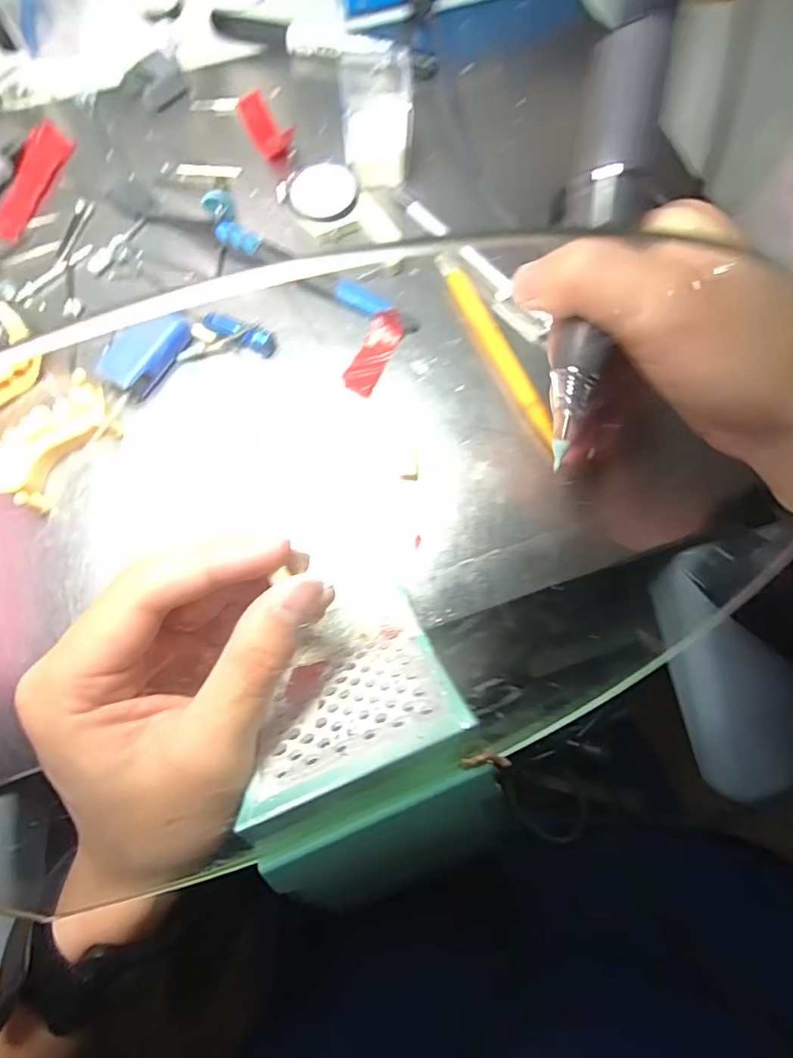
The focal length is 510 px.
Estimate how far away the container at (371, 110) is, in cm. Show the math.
Opposite edges: (373, 53), (383, 188)
Real size ≈ 7.4 cm
Size in the image = √((383 − 373)² + (188 − 53)²) = 135 px
Depth = focal length × real size / size in the image = 510 × 7.4 / 135 = 28.0 cm
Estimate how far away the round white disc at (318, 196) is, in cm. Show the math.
Opposite edges: (286, 192), (359, 192)
Real size ≈ 4.0 cm
Size in the image = 359 − 286 = 73 px
Depth = focal length × real size / size in the image = 510 × 4.0 / 73 = 27.9 cm
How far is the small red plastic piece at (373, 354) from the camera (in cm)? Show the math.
Opposite edges: (396, 312), (353, 393)
Real size ≈ 4.6 cm
Size in the image = √((396 − 353)² + (393 − 312)²) = 92 px
Depth = focal length × real size / size in the image = 510 × 4.6 / 92 = 25.5 cm
